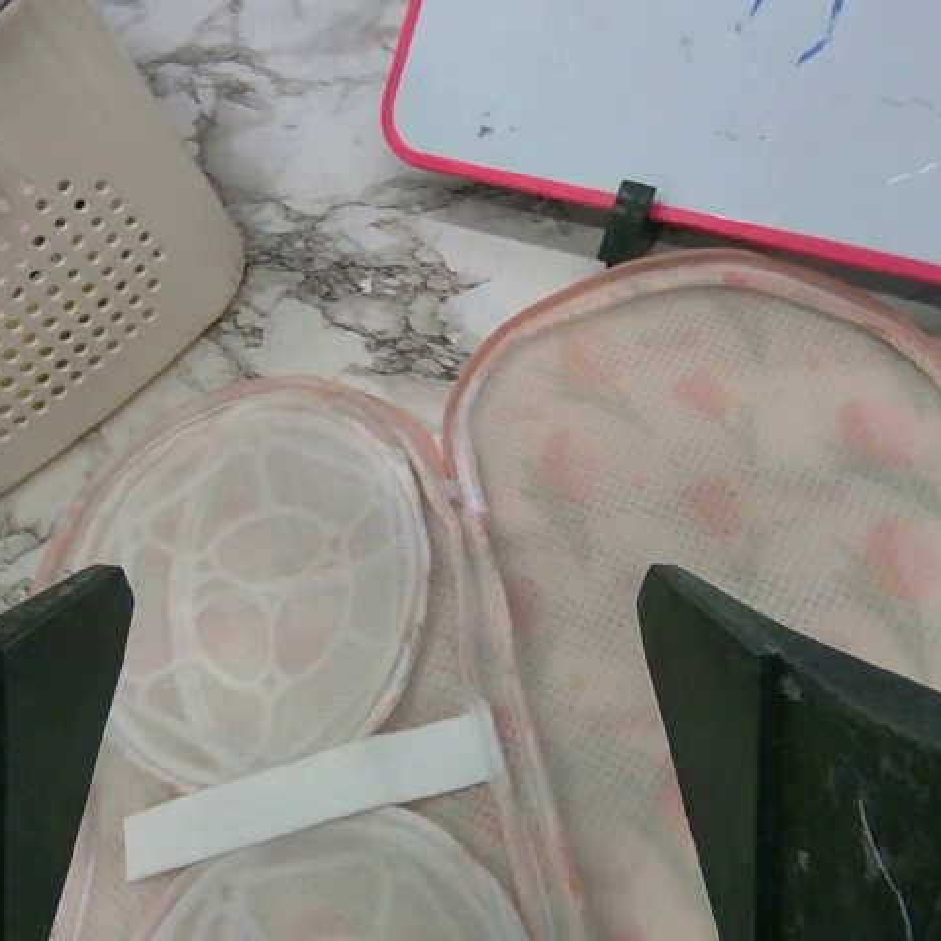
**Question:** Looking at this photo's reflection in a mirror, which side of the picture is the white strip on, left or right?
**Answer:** right

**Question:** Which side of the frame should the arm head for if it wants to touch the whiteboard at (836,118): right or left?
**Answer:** right

